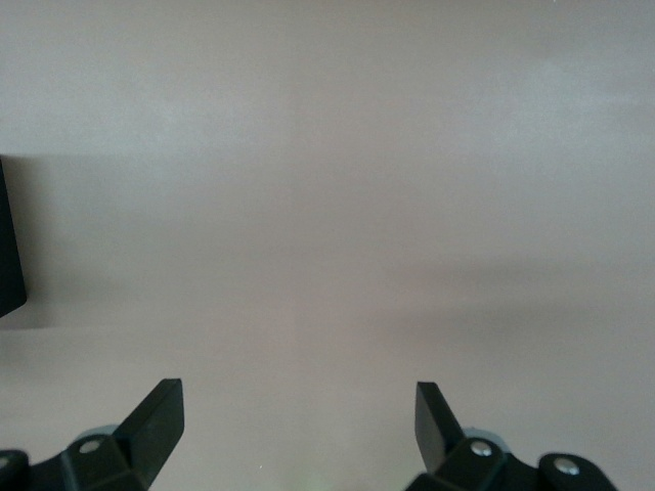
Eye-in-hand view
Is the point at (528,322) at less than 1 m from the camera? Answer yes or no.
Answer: yes
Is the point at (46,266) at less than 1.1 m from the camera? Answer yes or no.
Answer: yes
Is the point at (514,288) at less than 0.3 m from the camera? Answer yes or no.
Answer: no
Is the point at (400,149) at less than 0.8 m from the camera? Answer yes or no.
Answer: yes
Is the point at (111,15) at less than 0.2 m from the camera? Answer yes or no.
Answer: no
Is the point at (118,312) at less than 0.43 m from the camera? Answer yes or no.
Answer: no
